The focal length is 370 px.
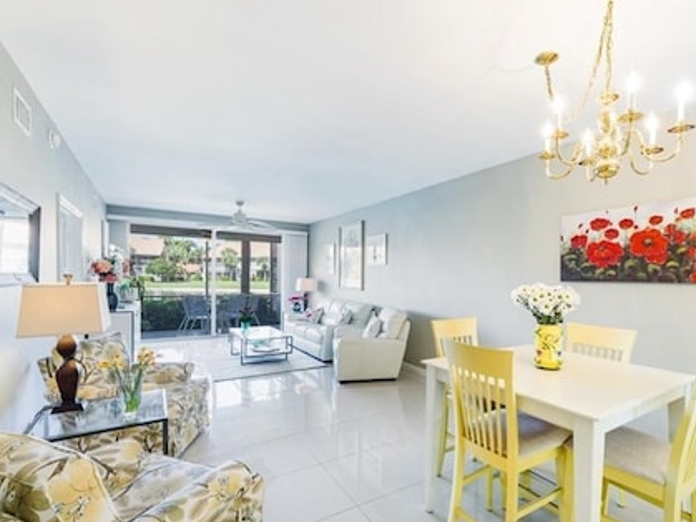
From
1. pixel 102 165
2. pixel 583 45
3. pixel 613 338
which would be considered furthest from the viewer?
pixel 102 165

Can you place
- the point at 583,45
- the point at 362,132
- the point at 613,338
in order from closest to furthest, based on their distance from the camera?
1. the point at 583,45
2. the point at 613,338
3. the point at 362,132

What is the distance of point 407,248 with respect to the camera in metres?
5.22

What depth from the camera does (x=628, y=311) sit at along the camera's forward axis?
2567 millimetres

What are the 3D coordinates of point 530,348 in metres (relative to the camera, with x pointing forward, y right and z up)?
(2.43, 1.32, -0.62)

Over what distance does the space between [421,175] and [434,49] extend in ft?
8.02

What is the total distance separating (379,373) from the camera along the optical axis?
14.9 feet

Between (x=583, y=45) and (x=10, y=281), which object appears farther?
(x=10, y=281)

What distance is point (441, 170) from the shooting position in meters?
4.15

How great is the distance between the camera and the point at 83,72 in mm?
2568

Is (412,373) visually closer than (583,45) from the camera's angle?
No

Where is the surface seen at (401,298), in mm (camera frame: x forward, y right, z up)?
(5321, 848, -569)

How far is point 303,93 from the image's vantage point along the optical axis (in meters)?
2.60

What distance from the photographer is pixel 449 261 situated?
4.43m

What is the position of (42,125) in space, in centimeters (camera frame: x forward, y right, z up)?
(309, -212, 94)

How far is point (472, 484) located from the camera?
2.27 meters

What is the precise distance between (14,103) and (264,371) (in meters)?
3.64

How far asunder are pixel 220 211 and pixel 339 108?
17.8 ft

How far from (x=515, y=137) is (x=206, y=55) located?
2336 millimetres

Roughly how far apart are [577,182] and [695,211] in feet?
3.04

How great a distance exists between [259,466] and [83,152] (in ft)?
11.7

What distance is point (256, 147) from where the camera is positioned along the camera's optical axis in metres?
3.75

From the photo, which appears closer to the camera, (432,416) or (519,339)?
(432,416)
